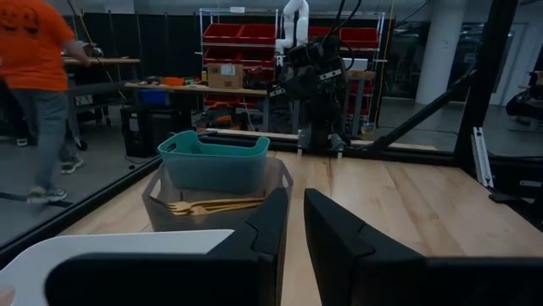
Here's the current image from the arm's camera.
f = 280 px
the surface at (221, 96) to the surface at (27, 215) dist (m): 2.070
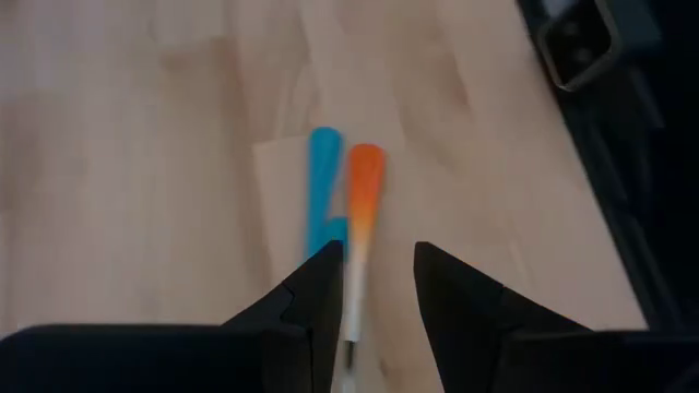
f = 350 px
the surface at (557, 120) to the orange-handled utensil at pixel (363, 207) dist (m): 0.137
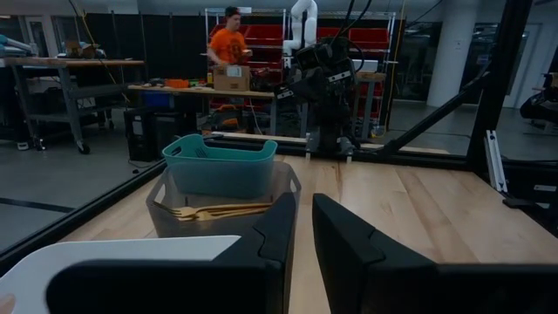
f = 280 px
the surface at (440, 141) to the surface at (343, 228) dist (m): 4.105
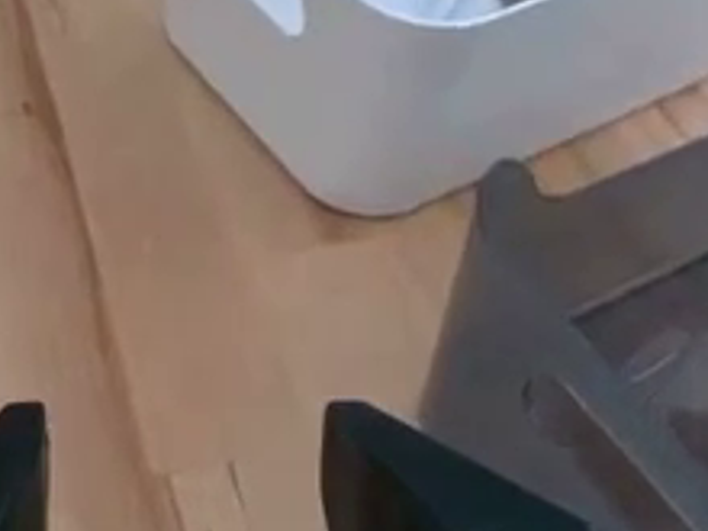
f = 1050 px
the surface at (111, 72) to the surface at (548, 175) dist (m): 0.149
